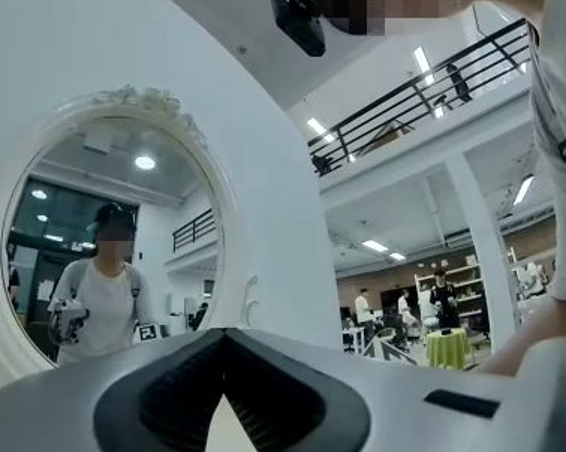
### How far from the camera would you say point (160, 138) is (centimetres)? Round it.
48 centimetres or so.

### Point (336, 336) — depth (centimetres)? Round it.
Approximately 93 centimetres.

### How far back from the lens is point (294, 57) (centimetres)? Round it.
Roughly 368 centimetres from the viewpoint.

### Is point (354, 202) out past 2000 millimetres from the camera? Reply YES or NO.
YES

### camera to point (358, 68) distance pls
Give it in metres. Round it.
Roughly 3.88 metres.

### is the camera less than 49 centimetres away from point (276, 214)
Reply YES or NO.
NO

